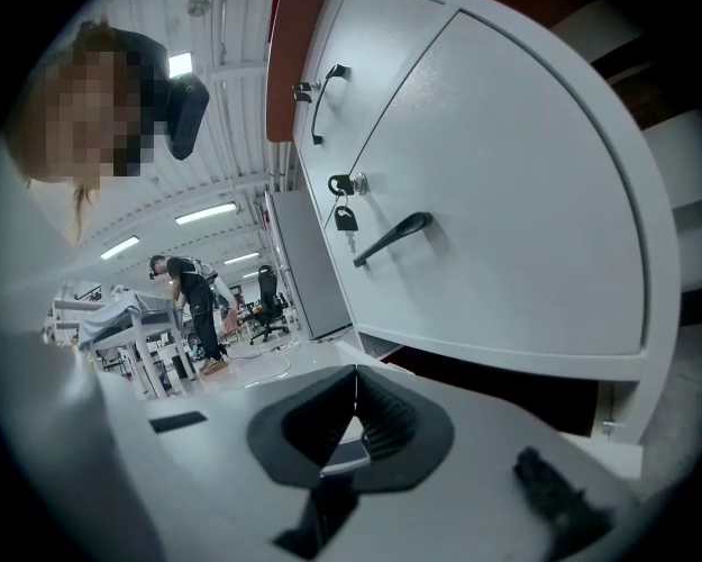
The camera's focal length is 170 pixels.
Which is nearer to us in this shot, pixel [456, 229] or pixel [269, 379]? pixel [456, 229]
Which one's nearer, pixel [357, 275] or pixel [271, 284]? pixel [357, 275]
Need the closer of pixel [272, 172] and pixel [477, 205] to the camera. pixel [477, 205]
what depth is pixel [511, 296] at
I need it in m. Roughly is fine. 0.06
Find the distance between pixel [272, 172] and pixel [269, 379]. I need it in m. Roughly is fine. 2.88
